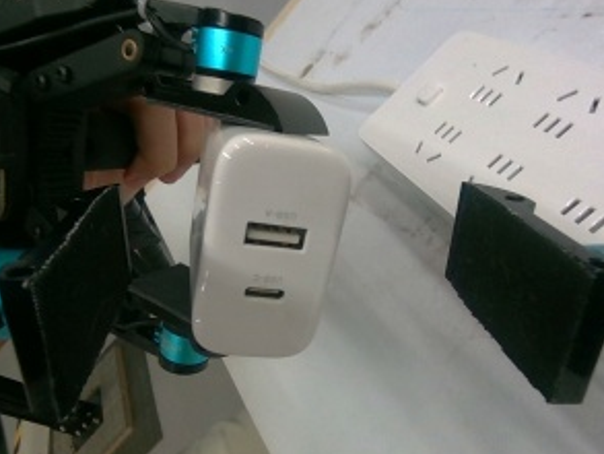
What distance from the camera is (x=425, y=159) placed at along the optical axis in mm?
242

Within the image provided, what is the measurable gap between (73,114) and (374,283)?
17.9 cm

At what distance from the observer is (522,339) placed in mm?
91

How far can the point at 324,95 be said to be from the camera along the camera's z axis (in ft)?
1.314

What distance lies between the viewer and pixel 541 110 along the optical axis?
213mm

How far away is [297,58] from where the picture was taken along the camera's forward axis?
1.562ft

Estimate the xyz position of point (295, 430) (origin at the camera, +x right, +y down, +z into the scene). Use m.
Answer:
(-0.004, 0.109, 0.238)

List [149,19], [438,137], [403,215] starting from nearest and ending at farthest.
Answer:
[149,19], [438,137], [403,215]

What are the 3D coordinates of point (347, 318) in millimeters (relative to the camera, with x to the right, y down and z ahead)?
(25, 52, 256)

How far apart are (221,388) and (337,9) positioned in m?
1.188

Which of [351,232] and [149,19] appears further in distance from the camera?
[351,232]

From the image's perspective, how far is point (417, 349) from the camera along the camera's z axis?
22.1 cm

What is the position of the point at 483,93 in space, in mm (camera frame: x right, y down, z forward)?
(92, -68, 241)

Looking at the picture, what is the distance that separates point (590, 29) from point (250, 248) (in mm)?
261

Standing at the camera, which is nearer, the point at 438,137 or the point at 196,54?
the point at 196,54

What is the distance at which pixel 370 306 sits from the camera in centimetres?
25.2

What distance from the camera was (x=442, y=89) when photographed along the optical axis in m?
0.261

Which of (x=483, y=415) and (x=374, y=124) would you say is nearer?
(x=483, y=415)

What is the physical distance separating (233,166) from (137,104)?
0.362 ft

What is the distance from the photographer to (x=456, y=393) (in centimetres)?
20.0

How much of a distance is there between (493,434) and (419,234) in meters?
0.108

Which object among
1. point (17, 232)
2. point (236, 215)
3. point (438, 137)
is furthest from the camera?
point (438, 137)

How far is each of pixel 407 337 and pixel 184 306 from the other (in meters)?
0.145
